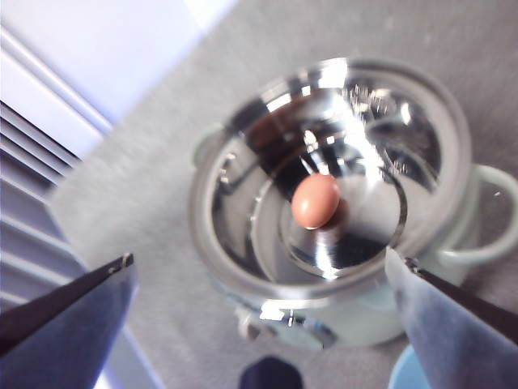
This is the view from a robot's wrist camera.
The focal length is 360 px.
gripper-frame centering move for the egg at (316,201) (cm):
right 4.8, then down 5.7
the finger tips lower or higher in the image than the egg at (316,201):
lower
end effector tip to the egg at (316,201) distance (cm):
21.1
